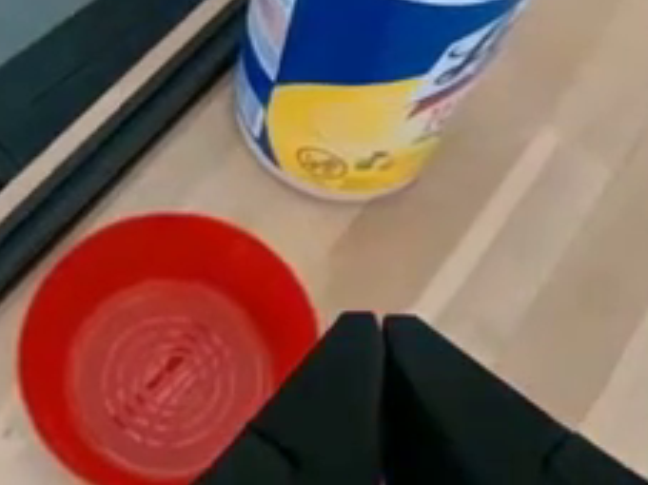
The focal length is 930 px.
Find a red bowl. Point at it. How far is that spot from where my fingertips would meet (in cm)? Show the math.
Where the fingertips would meet: pixel (373, 355), depth ≈ 11.0 cm
Red bowl: pixel (169, 335), depth ≈ 41.3 cm
Ahead = object depth - fingertip depth = 41.3 - 11.0 = 30.3 cm
Right of the fingertips ≈ -6.3 cm
Down from the fingertips ≈ 4.4 cm
Distance = √(ahead² + right² + down²) = √(30.3² + (-6.3)² + 4.4²) = 31.3 cm
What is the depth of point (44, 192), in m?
0.42
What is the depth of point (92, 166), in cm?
43.0
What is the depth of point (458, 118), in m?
0.49
